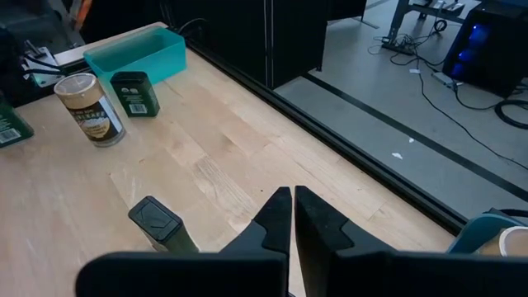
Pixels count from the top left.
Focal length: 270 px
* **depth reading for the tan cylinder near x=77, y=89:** 39.3 cm.
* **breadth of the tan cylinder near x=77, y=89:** 5.7 cm.
